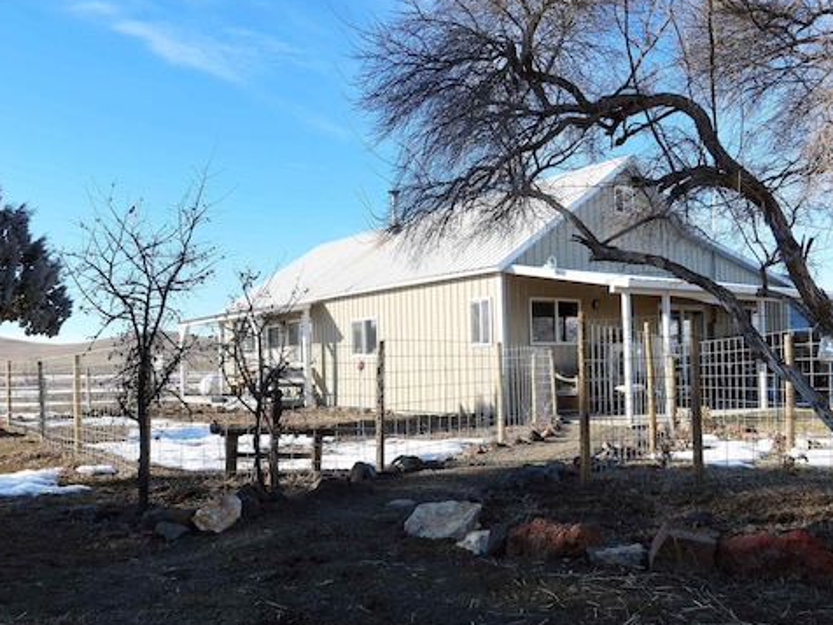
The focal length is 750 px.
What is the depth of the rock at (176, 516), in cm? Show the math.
Edge pixels: (160, 516), (193, 522)
Physical size ≈ 26.5 cm
Apparent size = √((193 - 160)² + (522 - 516)²) = 34 px
Depth = focal length × physical size / apparent size = 750 × 26.5 / 34 = 584.6 cm
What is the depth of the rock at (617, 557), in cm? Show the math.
Edge pixels: (589, 559), (646, 554)
Physical size ≈ 33.4 cm
Apparent size = √((646 - 589)² + (559 - 554)²) = 57 px
Depth = focal length × physical size / apparent size = 750 × 33.4 / 57 = 439.5 cm
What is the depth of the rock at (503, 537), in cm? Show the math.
Edge pixels: (513, 519), (494, 556)
Physical size ≈ 26.7 cm
Apparent size = √((513 - 494)² + (556 - 519)²) = 42 px
Depth = focal length × physical size / apparent size = 750 × 26.7 / 42 = 476.8 cm
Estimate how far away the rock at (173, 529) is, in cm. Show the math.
Edge pixels: (154, 526), (188, 532)
Physical size ≈ 27.2 cm
Apparent size = √((188 - 154)² + (532 - 526)²) = 35 px
Depth = focal length × physical size / apparent size = 750 × 27.2 / 35 = 582.9 cm
